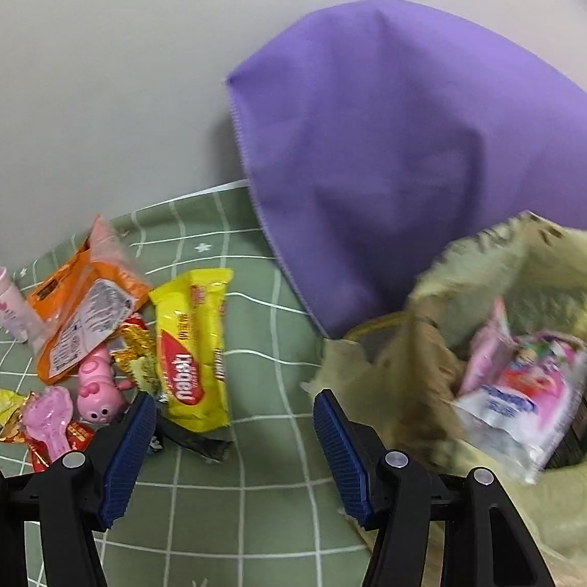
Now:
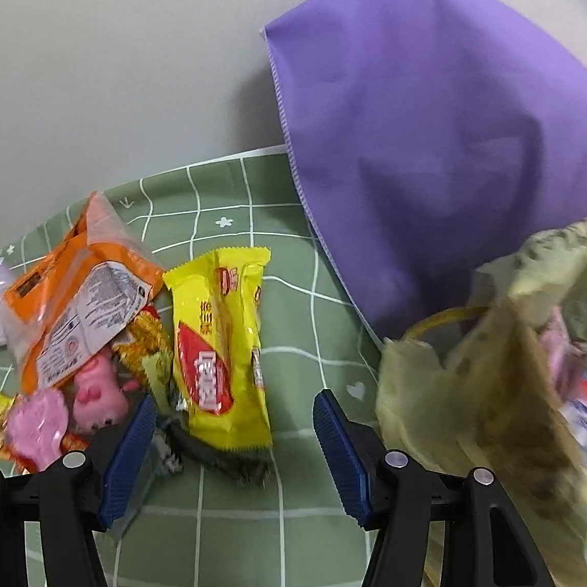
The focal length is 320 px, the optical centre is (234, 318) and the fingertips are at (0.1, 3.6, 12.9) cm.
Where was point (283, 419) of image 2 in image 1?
[241, 407]
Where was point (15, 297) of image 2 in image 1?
[36, 300]
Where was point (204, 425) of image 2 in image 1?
[181, 413]
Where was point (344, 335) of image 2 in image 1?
[302, 340]
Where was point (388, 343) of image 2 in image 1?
[326, 342]
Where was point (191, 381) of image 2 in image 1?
[170, 378]
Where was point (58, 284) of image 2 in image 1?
[71, 291]
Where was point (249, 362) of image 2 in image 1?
[212, 361]
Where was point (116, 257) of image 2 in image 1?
[109, 276]
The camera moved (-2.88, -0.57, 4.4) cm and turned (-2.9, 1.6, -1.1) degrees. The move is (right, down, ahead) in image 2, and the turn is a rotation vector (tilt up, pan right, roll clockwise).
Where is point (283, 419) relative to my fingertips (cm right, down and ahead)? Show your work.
In image 1: (241, 407)
Lens distortion: small
With the camera's turn undone = (241, 407) rotated by (2.9, -1.6, 1.1) degrees = (230, 390)
Disparity in x = 230 − 283 = -53 px
Pixels from centre = 230 − 234 = -4 px
Depth = (focal length × move right − pixels from centre × move ahead) ÷ disparity = (320 × (-2.88) − (-4) × 4.4) ÷ (-53) = (-921.6 − (-17.6)) ÷ (-53) = -904 ÷ (-53) = 17.1 cm
Right of the camera ≈ 2.8 cm
Down from the camera ≈ 5.7 cm
From the fingertips = (right, down, depth) − fingertips = (2.8, 5.7, 17.1) − (0.1, 3.6, 12.9) = (2.7, 2.1, 4.2) cm
Would the fingertips close on that exact spot? no
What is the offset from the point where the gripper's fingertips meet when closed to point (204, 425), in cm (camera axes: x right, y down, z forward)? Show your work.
In image 1: (181, 413)
Lens distortion: too large to triangulate
Depth by eye ≈ 18.0 cm
Right of the camera ≈ -1.7 cm
Down from the camera ≈ 6.3 cm
From the fingertips = (right, down, depth) − fingertips = (-1.7, 6.3, 18.0) − (0.1, 3.6, 12.9) = (-1.8, 2.7, 5.1) cm
Would the fingertips close on that exact spot? no
